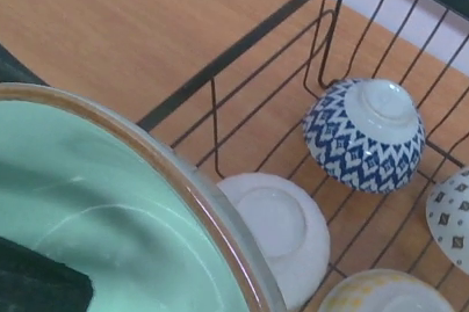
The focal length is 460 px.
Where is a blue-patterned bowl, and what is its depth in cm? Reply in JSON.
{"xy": [363, 130], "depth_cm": 37.6}
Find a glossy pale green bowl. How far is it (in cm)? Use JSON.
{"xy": [28, 162], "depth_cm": 12.0}
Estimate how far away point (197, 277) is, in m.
0.123
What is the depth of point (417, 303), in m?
0.318
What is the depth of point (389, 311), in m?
0.312
